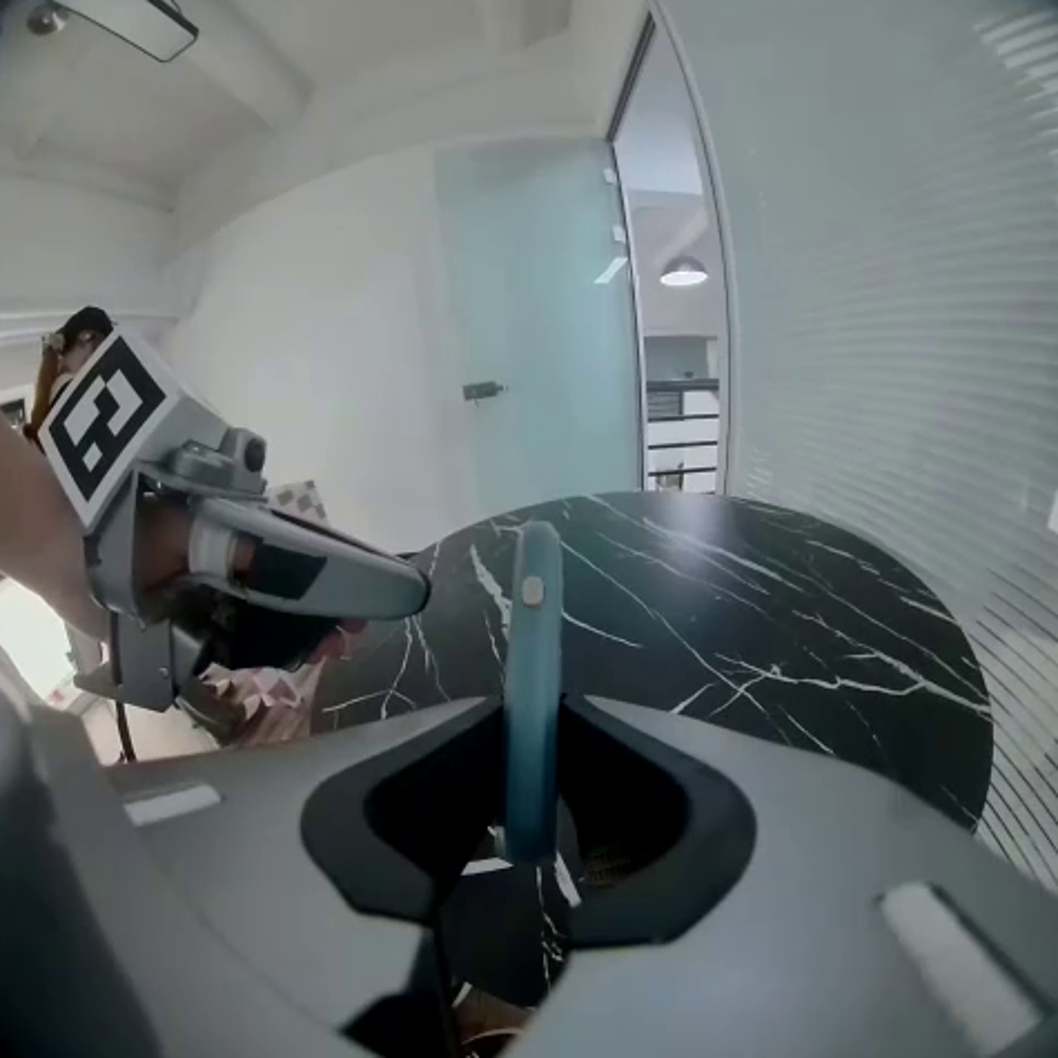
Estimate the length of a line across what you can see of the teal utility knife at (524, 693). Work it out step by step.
Physical size ≈ 1.7 cm
Edges: (504, 693), (560, 693)
Apparent size = 560 - 504 = 56 px
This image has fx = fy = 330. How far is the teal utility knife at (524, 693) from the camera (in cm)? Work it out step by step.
Depth = focal length × physical size / apparent size = 330 × 1.7 / 56 = 10.0 cm
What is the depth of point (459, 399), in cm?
169.7
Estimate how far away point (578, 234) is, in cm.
139.3
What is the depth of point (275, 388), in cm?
160.5
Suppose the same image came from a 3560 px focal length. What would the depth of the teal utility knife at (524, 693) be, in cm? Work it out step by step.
Depth = focal length × physical size / apparent size = 3560 × 1.7 / 56 = 108.1 cm
